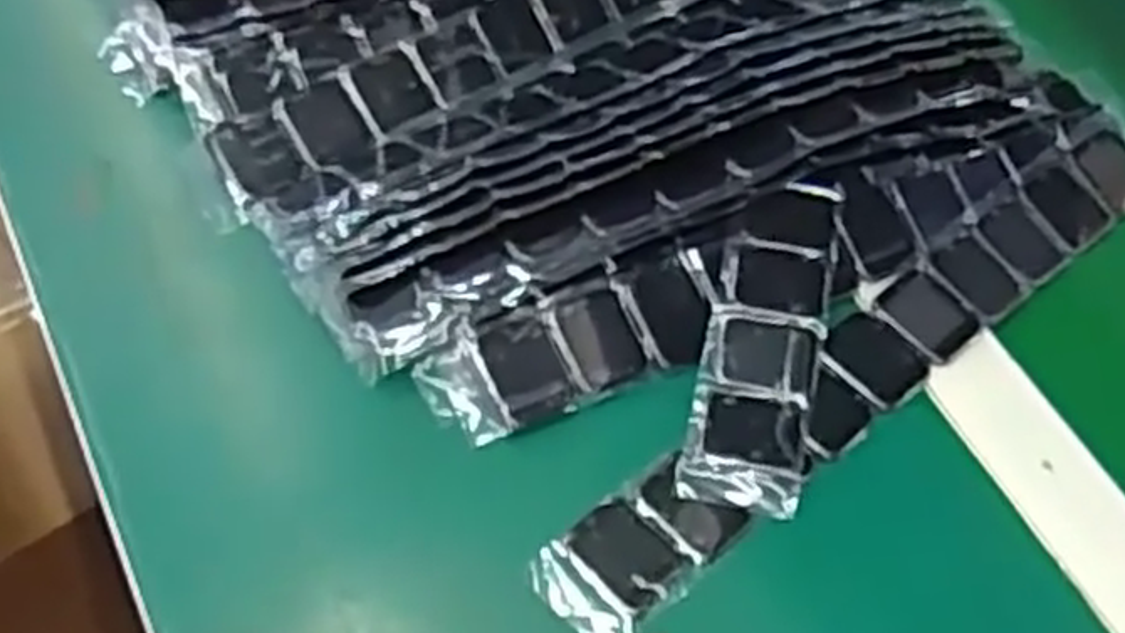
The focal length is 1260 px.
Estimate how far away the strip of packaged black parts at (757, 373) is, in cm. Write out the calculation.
Edges: (800, 184), (734, 507)
Real size ~ 12.9 cm
Apparent size = sqrt((800 - 734)**2 + (507 - 184)**2) = 330 px
Distance = focal length * real size / apparent size = 1260 * 12.9 / 330 = 49.3 cm
